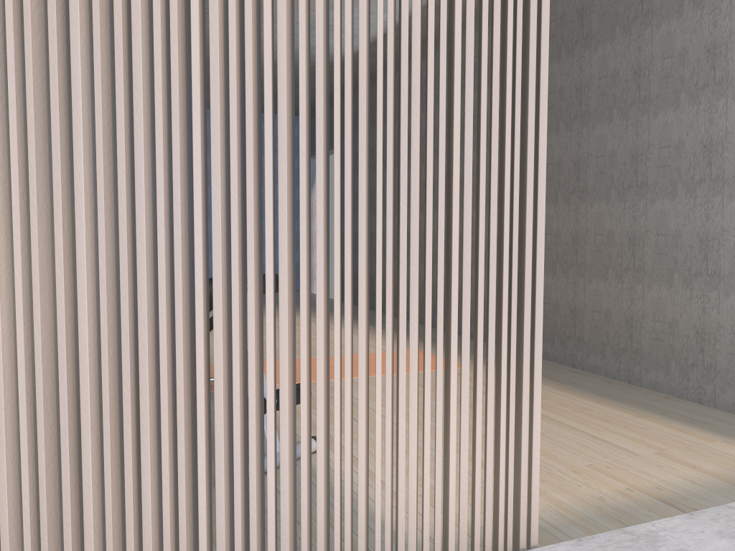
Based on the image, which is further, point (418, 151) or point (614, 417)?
point (614, 417)

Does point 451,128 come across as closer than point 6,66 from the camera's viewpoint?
No

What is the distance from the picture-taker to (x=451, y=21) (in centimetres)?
125

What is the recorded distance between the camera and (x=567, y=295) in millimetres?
4410

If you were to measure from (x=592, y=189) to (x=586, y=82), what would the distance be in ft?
2.31

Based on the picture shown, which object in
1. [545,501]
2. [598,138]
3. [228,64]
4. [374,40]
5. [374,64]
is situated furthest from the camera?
[374,64]

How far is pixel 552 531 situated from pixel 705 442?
125 centimetres

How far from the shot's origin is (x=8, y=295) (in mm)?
964

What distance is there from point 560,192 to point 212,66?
3770 mm

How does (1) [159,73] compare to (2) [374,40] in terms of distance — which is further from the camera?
(2) [374,40]

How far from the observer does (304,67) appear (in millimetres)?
1104

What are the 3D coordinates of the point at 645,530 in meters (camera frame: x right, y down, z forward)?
(0.62, 0.57, 1.42)

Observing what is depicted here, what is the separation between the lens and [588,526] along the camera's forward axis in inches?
79.1

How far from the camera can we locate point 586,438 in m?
2.87

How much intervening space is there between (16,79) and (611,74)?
3.80 meters

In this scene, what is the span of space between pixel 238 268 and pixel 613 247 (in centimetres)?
342

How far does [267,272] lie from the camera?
1102mm

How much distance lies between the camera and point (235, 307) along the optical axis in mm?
1084

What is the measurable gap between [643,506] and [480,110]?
5.24 ft

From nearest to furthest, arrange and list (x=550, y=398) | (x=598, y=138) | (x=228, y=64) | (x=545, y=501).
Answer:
(x=228, y=64) → (x=545, y=501) → (x=550, y=398) → (x=598, y=138)

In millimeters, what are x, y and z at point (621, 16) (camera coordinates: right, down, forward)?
(1557, -1584, 3895)

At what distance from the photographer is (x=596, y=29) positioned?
410cm

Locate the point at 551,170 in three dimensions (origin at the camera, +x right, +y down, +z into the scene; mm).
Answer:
(1310, -748, 4528)
